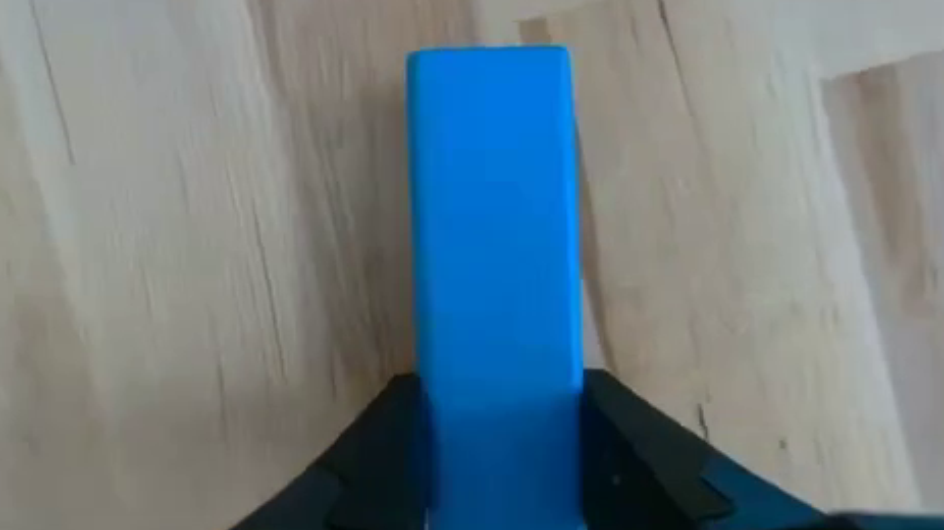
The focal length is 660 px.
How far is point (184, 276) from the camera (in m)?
0.115
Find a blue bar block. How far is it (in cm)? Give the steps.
Pixel: (490, 102)
Edges: (417, 303), (580, 298)
Size in pixels = sqrt((580 - 417)^2 + (303 - 298)^2) = 163 px
Real size: about 2.3 cm
Distance = focal length * real size / size in pixels = 660 * 2.3 / 163 = 9.3 cm
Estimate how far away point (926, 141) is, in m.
0.108
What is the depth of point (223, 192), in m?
0.114
